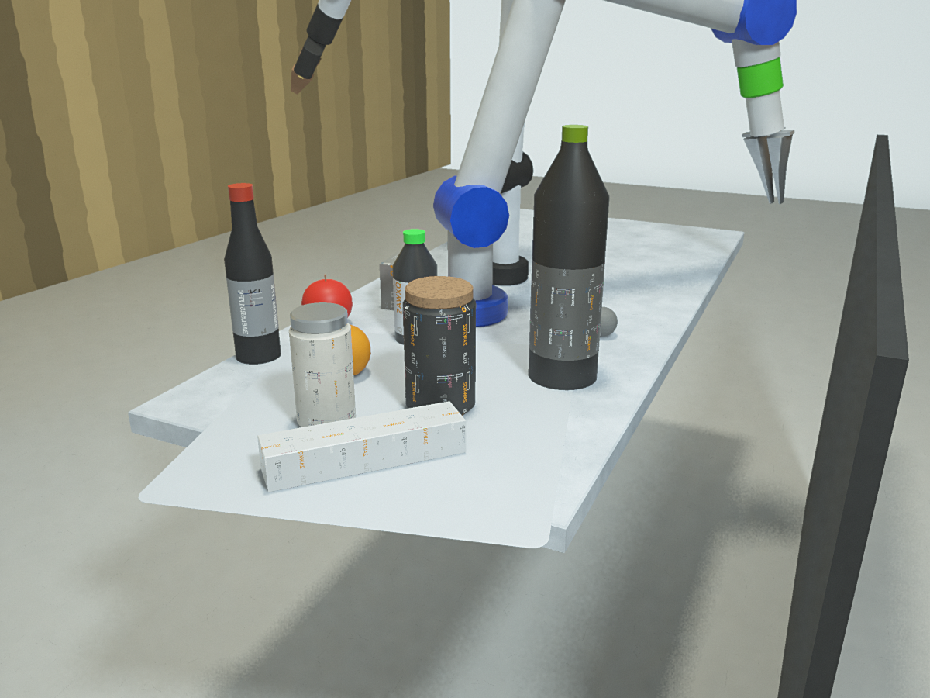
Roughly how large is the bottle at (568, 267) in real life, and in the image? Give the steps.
Physical size ~ 31.4 cm
Endpoints: (563, 390), (575, 125)
Size in the image = sqrt((575 - 563)**2 + (390 - 125)**2) = 265 px
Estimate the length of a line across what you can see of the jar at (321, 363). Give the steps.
Physical size ~ 6.3 cm
Endpoints: (292, 366), (352, 361)
Size in the image = sqrt((352 - 292)**2 + (366 - 361)**2) = 60 px
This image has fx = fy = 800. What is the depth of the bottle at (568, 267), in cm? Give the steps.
Distance from the camera = focal length * physical size / size in the image = 800 * 31.4 / 265 = 94.8 cm
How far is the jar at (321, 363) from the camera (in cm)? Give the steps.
Distance from the camera = focal length * physical size / size in the image = 800 * 6.3 / 60 = 84.0 cm
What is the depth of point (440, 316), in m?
0.86
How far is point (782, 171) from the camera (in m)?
1.29
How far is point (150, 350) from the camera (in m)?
2.69
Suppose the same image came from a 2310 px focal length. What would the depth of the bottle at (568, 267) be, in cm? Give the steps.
Distance from the camera = focal length * physical size / size in the image = 2310 * 31.4 / 265 = 273.7 cm
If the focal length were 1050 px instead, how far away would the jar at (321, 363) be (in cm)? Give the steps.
Distance from the camera = focal length * physical size / size in the image = 1050 * 6.3 / 60 = 110.2 cm
